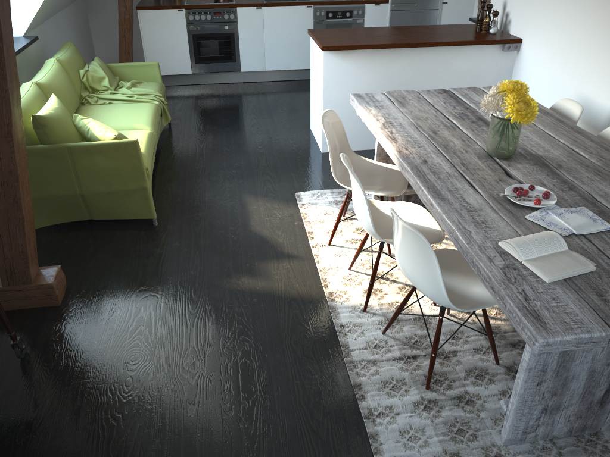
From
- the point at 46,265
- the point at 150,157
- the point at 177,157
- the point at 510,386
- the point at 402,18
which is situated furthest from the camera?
the point at 402,18

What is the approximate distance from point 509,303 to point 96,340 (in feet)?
6.44

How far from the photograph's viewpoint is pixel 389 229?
2.75 m

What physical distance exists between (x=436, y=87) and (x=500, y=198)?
2.54 m

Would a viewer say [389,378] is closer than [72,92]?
Yes

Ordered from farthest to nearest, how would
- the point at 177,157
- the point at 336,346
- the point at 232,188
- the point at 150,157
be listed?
the point at 177,157, the point at 232,188, the point at 150,157, the point at 336,346

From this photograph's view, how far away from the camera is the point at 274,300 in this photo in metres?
2.89

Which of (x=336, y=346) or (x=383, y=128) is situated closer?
(x=336, y=346)

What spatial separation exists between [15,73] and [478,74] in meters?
3.56

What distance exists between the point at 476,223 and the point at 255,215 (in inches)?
75.9

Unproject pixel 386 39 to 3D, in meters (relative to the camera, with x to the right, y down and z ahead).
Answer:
(0.67, -1.55, 4.34)

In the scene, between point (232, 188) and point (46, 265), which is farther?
point (232, 188)

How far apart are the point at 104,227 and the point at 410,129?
2.11 m

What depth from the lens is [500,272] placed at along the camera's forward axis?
178cm

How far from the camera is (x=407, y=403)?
2272 millimetres

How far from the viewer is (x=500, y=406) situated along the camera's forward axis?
2080mm

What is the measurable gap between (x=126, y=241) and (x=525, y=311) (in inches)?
101

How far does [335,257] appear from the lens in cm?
324

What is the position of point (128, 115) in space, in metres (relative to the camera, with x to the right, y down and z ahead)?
(-1.38, -0.89, 4.15)

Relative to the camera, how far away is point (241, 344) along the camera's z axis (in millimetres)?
2596

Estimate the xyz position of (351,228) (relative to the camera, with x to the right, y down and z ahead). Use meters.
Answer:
(0.31, 0.00, 3.52)

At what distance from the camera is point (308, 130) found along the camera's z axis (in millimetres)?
5130

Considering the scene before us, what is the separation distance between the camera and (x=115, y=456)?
2062 millimetres
